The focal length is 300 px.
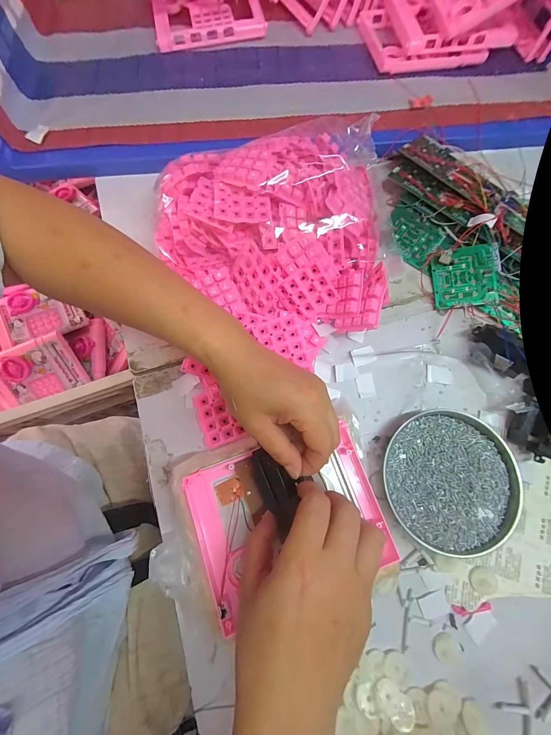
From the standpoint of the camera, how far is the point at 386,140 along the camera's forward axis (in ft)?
1.379

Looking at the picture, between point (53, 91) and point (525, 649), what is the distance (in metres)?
0.877

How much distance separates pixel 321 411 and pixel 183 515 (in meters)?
0.164

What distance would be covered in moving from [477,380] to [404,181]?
26.9cm

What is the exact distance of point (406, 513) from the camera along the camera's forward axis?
303mm

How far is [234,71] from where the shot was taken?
1.450 ft

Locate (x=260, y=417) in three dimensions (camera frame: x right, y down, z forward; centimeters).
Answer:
(-1.1, 3.9, 23.4)

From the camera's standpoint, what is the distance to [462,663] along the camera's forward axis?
0.282m

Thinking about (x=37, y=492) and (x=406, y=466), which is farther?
(x=406, y=466)

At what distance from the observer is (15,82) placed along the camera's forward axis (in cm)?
41.4

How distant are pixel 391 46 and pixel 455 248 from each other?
0.367m

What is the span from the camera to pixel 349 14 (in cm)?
47.6

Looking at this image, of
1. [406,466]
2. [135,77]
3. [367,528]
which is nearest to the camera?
[367,528]

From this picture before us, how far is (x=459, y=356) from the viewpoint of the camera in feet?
1.193

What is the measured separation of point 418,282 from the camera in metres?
0.382

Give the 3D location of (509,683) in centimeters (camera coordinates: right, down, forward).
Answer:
(21.5, 29.0, 27.9)

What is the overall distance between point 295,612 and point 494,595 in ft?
0.817

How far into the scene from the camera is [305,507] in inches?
8.11

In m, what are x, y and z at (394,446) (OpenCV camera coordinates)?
(0.127, 0.085, 0.326)

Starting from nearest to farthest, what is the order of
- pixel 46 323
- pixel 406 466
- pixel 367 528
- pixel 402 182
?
1. pixel 367 528
2. pixel 406 466
3. pixel 402 182
4. pixel 46 323

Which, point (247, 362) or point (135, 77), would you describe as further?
point (135, 77)

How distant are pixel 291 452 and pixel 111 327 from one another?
1.947 feet

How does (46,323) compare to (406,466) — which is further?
(46,323)
